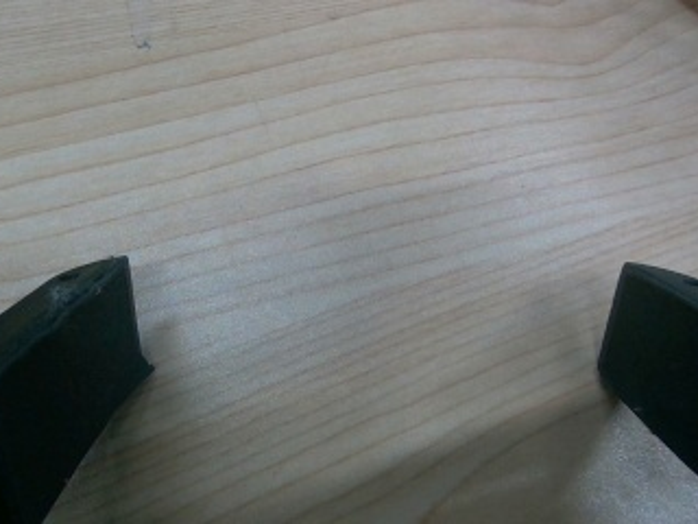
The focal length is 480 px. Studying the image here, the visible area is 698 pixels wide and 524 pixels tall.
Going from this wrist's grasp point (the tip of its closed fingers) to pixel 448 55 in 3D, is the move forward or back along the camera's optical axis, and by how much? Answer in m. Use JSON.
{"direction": "forward", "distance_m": 0.021}

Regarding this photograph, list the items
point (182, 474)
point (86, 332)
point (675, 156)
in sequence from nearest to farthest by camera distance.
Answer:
point (86, 332) → point (182, 474) → point (675, 156)

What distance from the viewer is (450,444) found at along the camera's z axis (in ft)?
0.313

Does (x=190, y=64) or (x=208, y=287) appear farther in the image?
(x=190, y=64)

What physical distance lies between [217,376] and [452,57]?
0.106 metres

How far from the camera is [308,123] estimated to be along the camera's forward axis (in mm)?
123

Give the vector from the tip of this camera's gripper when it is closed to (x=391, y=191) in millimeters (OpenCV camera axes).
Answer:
(6, -25, 3)

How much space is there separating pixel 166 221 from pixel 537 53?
0.112 meters

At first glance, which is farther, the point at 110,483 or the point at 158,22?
the point at 158,22

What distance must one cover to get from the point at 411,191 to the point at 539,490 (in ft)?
0.228

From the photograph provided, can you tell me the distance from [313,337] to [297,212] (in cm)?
3.0

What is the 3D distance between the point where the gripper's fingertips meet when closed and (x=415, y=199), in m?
0.026

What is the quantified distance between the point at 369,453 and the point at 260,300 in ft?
0.128

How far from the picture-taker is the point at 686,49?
14.1 cm

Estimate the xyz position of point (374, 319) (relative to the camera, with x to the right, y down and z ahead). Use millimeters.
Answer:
(5, 13, 104)

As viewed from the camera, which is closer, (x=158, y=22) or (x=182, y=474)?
(x=182, y=474)

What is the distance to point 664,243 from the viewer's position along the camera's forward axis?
0.116 meters

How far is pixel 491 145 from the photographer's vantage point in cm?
12.4

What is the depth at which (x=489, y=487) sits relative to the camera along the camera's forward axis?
0.305ft

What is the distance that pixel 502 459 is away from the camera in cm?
9.5

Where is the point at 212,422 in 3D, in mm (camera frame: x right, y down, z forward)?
(-28, 32, 94)

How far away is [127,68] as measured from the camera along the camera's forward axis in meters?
0.128

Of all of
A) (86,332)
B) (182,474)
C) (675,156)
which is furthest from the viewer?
(675,156)

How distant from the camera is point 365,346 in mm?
102

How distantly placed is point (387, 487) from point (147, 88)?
115 mm

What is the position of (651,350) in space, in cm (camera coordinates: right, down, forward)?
(4.9, 1.4, 7.9)

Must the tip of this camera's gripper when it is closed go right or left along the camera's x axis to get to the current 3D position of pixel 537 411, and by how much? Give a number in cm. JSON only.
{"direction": "right", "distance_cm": 3.5}
